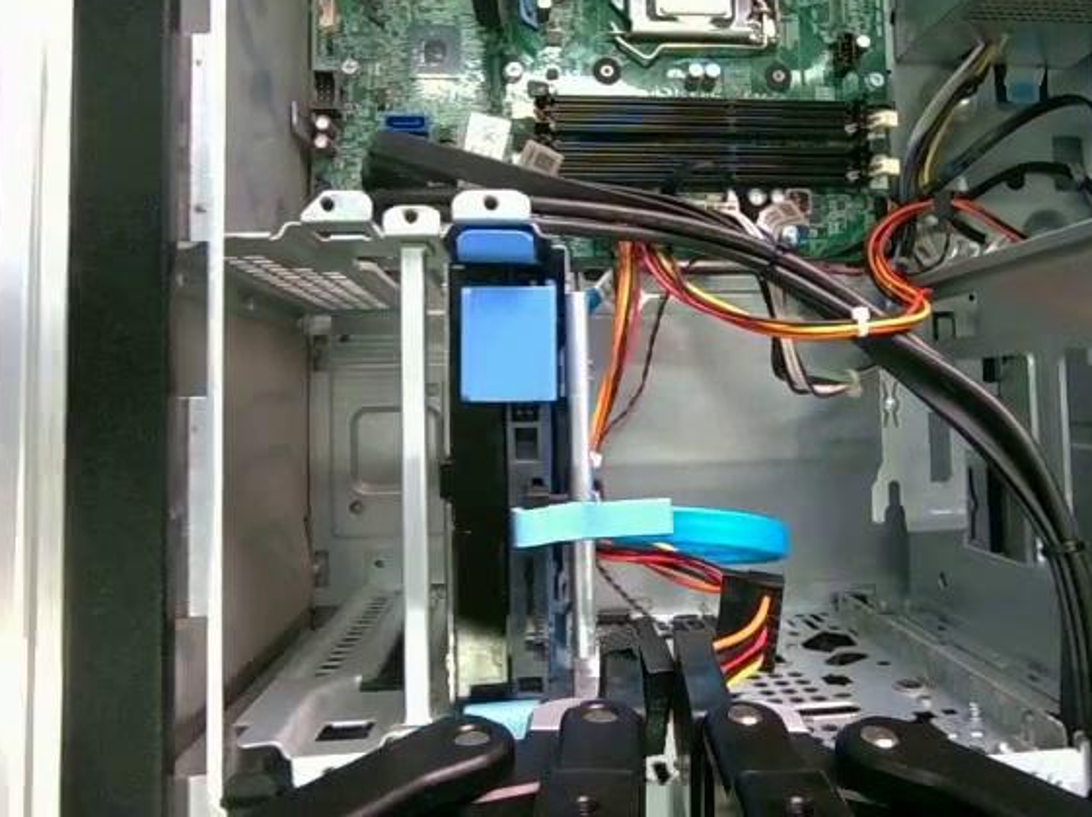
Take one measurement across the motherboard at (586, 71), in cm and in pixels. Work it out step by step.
True span ~ 24.6 cm
Edge pixels: (314, 71), (888, 71)
Apparent span = 888 - 314 = 574 px
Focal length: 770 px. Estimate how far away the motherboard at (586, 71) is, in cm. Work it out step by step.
Depth = focal length * true span / apparent span = 770 * 24.6 / 574 = 33.0 cm
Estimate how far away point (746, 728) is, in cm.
10.7
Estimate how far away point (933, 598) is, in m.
0.318
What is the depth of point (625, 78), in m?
0.329
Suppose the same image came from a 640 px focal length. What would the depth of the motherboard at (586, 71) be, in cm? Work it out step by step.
Depth = focal length * true span / apparent span = 640 * 24.6 / 574 = 27.4 cm
